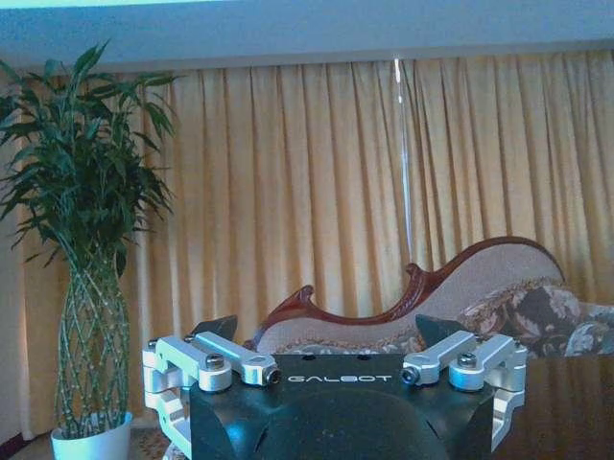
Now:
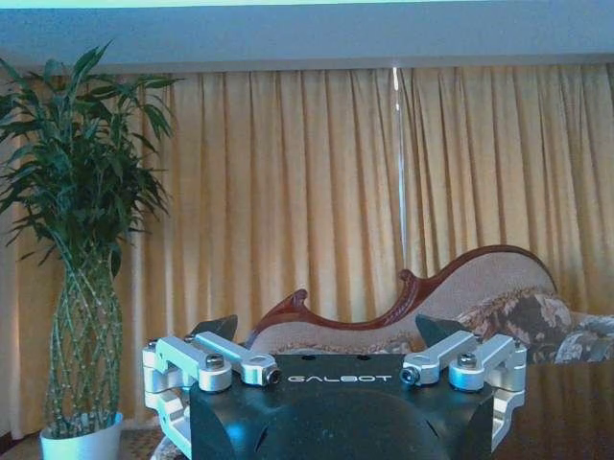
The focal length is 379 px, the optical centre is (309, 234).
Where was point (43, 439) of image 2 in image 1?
[54, 439]
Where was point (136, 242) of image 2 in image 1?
[141, 242]
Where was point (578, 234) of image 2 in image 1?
[585, 223]
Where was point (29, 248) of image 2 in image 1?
[34, 250]
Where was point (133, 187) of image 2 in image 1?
[136, 186]
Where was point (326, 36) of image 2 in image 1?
[327, 29]
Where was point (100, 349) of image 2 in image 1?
[107, 349]
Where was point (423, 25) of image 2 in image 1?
[425, 15]
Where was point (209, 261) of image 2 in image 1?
[214, 258]
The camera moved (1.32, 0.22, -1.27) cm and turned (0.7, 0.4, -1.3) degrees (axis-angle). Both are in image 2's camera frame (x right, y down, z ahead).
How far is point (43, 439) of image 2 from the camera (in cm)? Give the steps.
Same point in image 1: (54, 439)
Lens distortion: small
With the camera's turn undone = (54, 439) rotated by (-0.7, -0.4, 1.3) degrees = (44, 440)
Disparity in x = 44 - 43 = 1 px, too small to triangulate
Estimated depth ≈ 160.9 cm
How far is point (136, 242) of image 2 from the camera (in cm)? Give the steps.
Same point in image 1: (141, 242)
Lens distortion: small
With the camera's turn undone = (141, 242) rotated by (-0.7, -0.4, 1.3) degrees = (138, 243)
Disparity in x = 138 - 136 = 2 px, too small to triangulate
Estimated depth ≈ 244.1 cm
